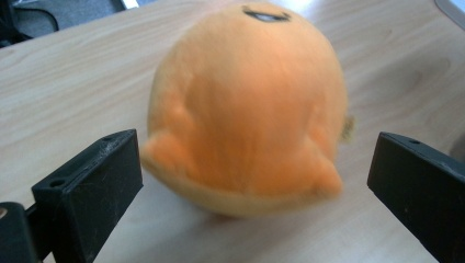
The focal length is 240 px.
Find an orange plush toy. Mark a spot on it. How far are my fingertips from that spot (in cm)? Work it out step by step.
Where the fingertips would meet: at (254, 145), depth ≈ 11.2 cm
Orange plush toy: at (249, 96), depth ≈ 11.1 cm
Forward = object depth - fingertip depth = 11.1 - 11.2 = -0.1 cm
Right of the fingertips ≈ -0.2 cm
Down from the fingertips ≈ -2.3 cm
Total distance = √(forward² + right² + down²) = √((-0.1)² + (-0.2)² + (-2.3)²) = 2.3 cm
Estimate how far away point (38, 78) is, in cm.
24.1
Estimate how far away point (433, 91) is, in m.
0.23
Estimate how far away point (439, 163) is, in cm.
6.4
